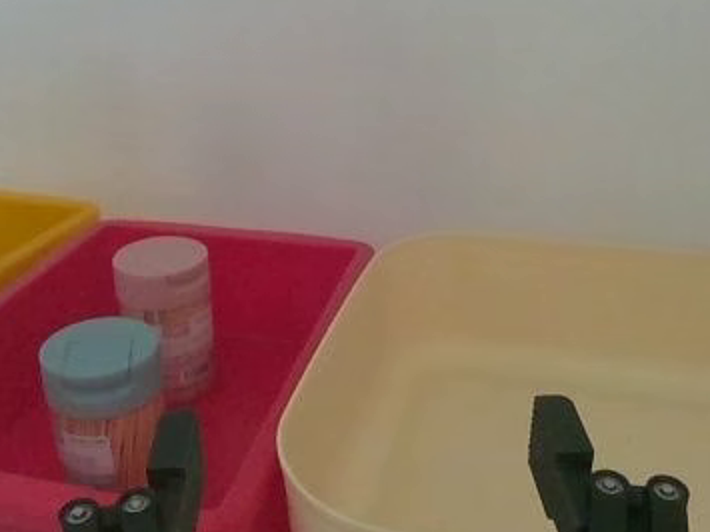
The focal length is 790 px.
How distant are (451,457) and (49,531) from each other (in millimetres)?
203

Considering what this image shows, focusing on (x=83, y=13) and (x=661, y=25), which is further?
(x=83, y=13)

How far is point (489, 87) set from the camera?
457mm

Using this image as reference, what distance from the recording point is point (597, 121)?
44.2 centimetres

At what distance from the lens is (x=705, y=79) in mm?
411

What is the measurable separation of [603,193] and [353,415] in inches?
7.83

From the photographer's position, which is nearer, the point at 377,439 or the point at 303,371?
the point at 303,371

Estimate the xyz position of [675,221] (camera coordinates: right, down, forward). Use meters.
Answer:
(0.182, -0.026, 0.450)

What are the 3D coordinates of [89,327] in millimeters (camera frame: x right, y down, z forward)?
(-116, 27, 341)

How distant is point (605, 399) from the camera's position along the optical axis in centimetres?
44.1

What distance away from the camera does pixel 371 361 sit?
0.421m

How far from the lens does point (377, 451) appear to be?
39.9cm

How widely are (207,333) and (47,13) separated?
0.904ft

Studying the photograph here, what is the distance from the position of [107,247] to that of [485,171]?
0.238 m

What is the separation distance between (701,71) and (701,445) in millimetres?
193

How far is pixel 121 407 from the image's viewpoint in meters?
0.316

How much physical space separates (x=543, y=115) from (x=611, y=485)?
334 mm

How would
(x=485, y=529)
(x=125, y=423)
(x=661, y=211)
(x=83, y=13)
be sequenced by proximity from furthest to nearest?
(x=83, y=13) > (x=661, y=211) > (x=485, y=529) > (x=125, y=423)

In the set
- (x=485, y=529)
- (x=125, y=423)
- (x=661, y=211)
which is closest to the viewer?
(x=125, y=423)

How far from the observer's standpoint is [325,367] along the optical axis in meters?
0.339

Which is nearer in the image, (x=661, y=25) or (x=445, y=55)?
(x=661, y=25)

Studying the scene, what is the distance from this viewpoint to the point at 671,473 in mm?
387

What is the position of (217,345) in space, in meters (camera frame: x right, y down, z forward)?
(-0.085, 0.049, 0.484)
